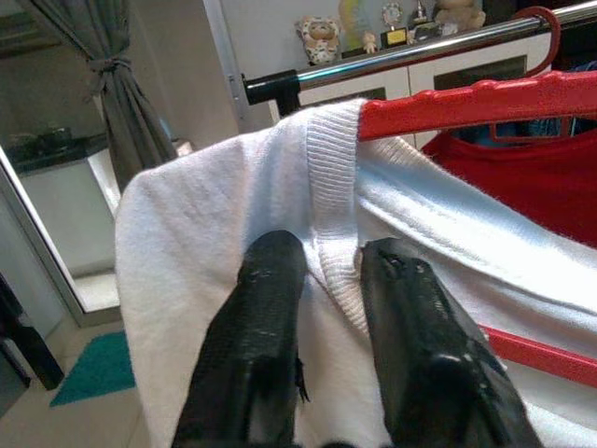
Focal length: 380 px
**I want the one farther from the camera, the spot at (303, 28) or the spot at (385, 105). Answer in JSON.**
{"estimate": "spot at (303, 28)"}

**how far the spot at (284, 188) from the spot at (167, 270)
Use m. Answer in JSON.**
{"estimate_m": 0.045}

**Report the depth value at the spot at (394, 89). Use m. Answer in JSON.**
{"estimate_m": 0.917}

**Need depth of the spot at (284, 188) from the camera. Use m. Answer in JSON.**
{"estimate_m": 0.099}

